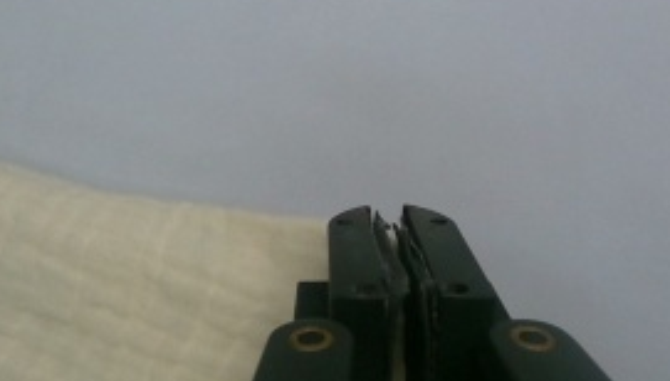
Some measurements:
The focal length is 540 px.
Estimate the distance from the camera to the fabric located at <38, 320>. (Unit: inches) 5.4 inches
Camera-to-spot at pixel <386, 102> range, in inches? 6.8 inches
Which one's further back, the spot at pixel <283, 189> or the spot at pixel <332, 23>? The spot at pixel <332, 23>
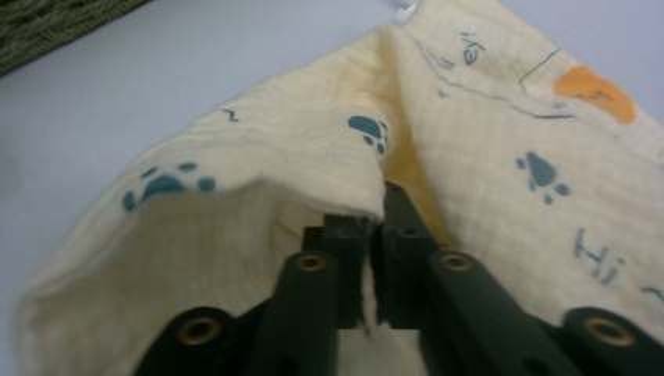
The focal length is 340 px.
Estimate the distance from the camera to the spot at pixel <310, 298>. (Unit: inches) 2.4 inches
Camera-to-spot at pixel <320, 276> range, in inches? 2.7 inches
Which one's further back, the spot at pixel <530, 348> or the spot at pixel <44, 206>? The spot at pixel <44, 206>
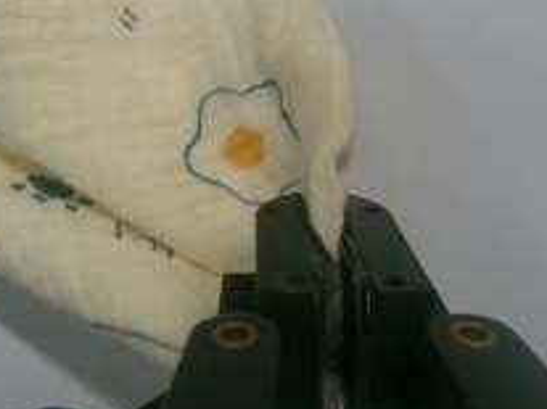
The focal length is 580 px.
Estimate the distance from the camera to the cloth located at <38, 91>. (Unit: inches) 5.9 inches
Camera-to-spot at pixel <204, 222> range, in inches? 5.6 inches
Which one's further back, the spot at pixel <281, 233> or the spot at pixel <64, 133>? The spot at pixel <64, 133>
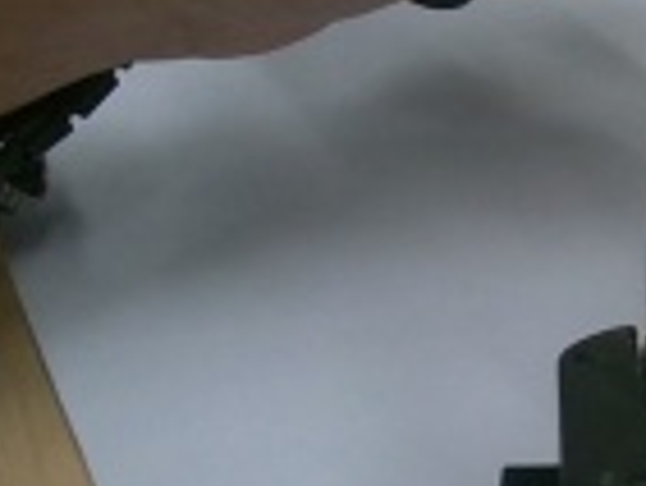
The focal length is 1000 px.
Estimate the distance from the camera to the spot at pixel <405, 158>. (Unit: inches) 9.6 inches
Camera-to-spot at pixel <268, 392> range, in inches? 8.3 inches
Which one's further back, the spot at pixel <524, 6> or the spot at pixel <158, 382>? The spot at pixel <524, 6>
